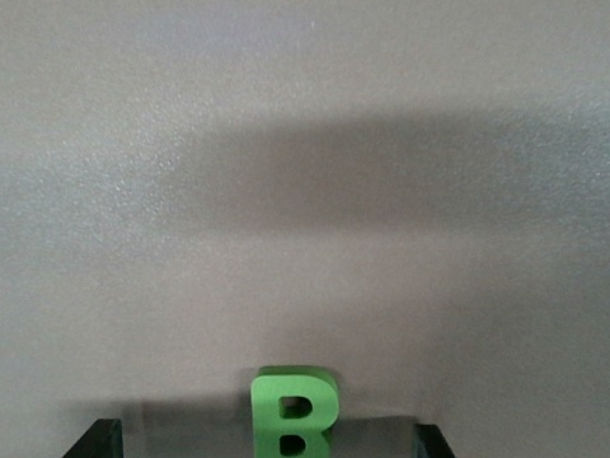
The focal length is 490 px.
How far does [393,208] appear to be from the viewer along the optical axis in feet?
0.452

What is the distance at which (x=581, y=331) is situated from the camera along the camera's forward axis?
14.0cm

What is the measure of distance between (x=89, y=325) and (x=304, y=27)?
0.341 feet

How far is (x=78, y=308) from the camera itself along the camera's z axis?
143mm

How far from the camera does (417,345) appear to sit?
0.142 meters

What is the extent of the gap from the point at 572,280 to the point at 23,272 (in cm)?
15.8

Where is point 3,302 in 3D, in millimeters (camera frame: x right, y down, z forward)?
(-90, 22, 143)

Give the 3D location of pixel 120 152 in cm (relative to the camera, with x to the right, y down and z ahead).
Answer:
(-5.1, -2.1, 13.8)

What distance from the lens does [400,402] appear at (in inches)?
5.66

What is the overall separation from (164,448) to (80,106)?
0.104m

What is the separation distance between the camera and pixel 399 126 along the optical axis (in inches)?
5.33

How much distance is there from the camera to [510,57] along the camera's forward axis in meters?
0.133

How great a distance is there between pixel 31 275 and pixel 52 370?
0.097 feet

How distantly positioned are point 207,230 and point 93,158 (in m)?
0.038

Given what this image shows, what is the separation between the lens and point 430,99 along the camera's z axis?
0.135 metres

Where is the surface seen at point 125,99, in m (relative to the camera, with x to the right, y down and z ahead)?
(-0.049, -0.035, 0.136)

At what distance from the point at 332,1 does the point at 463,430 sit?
0.127 meters

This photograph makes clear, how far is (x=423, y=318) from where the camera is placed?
0.141 meters
